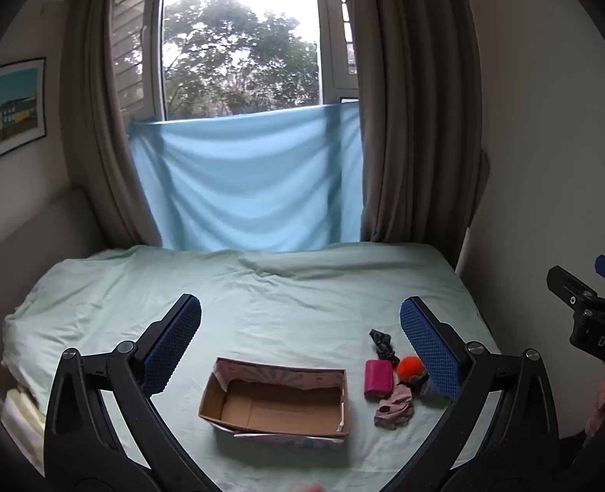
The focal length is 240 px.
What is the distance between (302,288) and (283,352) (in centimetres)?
27.2

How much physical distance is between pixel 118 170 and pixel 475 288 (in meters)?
1.835

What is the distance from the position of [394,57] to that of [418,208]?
0.650 meters

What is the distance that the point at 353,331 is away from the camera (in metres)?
0.686

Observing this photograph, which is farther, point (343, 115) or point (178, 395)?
point (343, 115)

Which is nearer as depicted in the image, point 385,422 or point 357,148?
point 385,422

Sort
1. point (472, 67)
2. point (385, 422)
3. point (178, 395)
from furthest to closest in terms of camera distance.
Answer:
point (472, 67) → point (178, 395) → point (385, 422)

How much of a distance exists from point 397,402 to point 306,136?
3.452 feet

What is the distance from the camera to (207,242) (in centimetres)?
128.2

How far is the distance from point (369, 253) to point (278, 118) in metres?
0.718

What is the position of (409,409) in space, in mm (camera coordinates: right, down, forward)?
(250, 390, 422)

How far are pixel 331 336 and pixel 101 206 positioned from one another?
4.428 feet

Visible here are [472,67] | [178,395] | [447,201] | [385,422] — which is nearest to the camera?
[385,422]

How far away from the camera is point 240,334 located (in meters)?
0.693

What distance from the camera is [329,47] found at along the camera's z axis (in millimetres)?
817

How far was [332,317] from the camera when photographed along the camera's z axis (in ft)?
2.426

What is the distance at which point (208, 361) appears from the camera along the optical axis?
1.965ft

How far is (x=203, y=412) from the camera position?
39.8 cm

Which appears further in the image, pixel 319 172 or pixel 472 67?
pixel 319 172

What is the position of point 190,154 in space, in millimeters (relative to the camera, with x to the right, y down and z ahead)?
(-568, -454, 1039)

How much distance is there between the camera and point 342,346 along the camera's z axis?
64.0 centimetres

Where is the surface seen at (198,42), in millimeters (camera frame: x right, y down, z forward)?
(-561, -1073, 824)

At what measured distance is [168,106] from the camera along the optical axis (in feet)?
3.265
